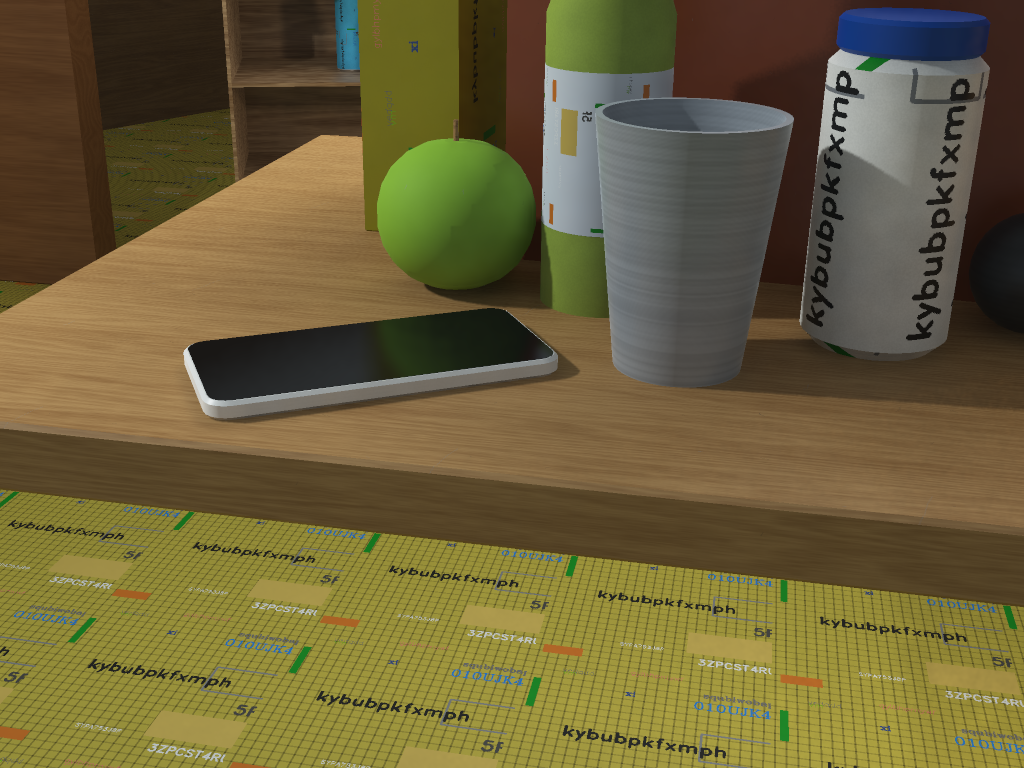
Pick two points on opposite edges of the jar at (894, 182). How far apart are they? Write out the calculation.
Physical span ≈ 6.3 cm
Edges: (816, 174), (969, 191)
Apparent span = √((969 − 816)² + (191 − 174)²) = 154 px
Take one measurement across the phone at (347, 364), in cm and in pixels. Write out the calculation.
Physical span ≈ 14.9 cm
Edges: (192, 383), (543, 342)
Apparent span = √((543 − 192)² + (383 − 342)²) = 353 px
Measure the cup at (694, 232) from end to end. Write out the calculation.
Physical span ≈ 12.6 cm
Edges: (694, 98), (694, 386)
Apparent span = 386 − 98 = 288 px
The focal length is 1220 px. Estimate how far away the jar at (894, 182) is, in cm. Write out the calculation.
Depth = focal length × physical span ÷ apparent span = 1220 × 6.3 ÷ 154 = 49.9 cm
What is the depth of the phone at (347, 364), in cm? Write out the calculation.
Depth = focal length × physical span ÷ apparent span = 1220 × 14.9 ÷ 353 = 51.5 cm
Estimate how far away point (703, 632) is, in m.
1.511
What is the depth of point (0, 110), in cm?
259.9
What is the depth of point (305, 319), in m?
0.581
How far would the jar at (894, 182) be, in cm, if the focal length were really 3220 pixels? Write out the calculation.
Depth = focal length × physical span ÷ apparent span = 3220 × 6.3 ÷ 154 = 131.7 cm
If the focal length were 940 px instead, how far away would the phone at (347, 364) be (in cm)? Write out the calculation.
Depth = focal length × physical span ÷ apparent span = 940 × 14.9 ÷ 353 = 39.7 cm
